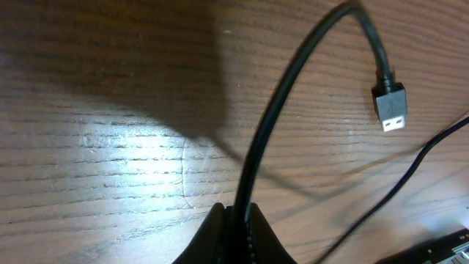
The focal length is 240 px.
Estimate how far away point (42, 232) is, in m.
0.10
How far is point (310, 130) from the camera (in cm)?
13.2
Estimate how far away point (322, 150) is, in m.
0.15
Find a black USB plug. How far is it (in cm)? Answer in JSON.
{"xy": [388, 92], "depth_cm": 13.2}
